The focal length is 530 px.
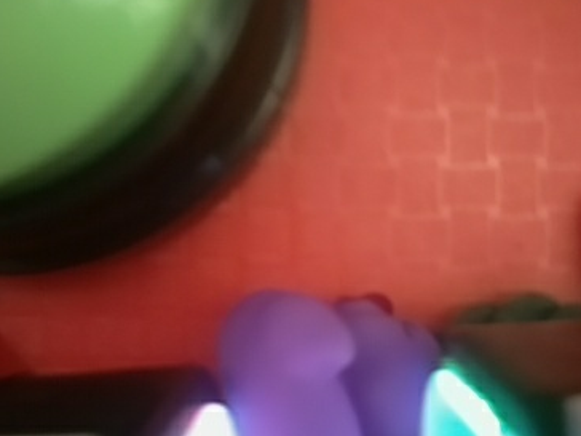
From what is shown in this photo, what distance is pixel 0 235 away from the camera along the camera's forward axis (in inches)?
2.61

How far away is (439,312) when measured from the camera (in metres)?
0.080

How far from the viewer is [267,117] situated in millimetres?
77

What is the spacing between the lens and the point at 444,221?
81 millimetres

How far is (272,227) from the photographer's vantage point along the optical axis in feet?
0.267

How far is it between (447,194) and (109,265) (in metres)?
0.053

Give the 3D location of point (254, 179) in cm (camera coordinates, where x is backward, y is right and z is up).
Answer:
(-8.2, -0.6, 0.6)

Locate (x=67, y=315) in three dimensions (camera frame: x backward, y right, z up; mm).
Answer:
(-81, -34, -15)

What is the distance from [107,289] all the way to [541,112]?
74 mm

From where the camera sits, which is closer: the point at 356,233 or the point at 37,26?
the point at 37,26

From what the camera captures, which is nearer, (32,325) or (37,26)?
(37,26)

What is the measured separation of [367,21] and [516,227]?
1.60 inches

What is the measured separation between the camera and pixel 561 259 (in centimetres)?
8.0

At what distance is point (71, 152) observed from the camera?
0.181 feet

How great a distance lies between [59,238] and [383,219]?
4.6 centimetres

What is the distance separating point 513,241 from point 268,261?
38 millimetres

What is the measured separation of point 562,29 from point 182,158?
6.5 centimetres

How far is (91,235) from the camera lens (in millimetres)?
71

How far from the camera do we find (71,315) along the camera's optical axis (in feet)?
0.267

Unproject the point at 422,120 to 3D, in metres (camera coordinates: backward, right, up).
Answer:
(-0.082, 0.021, 0.015)

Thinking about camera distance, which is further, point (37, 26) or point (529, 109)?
point (529, 109)
